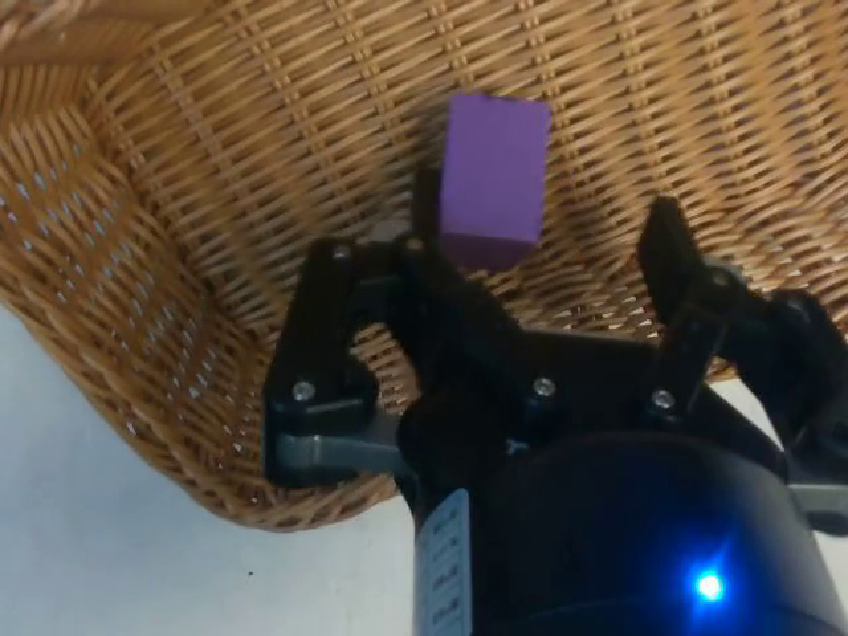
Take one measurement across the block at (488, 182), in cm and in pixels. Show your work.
Actual size ≈ 2.9 cm
Edge pixels: (442, 178), (544, 188)
Apparent size = sqrt((544 - 442)^2 + (188 - 178)^2) = 102 px
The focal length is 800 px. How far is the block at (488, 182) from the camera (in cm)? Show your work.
Depth = focal length * actual size / apparent size = 800 * 2.9 / 102 = 22.7 cm
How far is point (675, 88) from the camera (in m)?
0.260
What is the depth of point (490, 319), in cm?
15.6
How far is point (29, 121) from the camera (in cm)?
23.9
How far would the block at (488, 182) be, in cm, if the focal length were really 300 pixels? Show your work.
Depth = focal length * actual size / apparent size = 300 * 2.9 / 102 = 8.5 cm
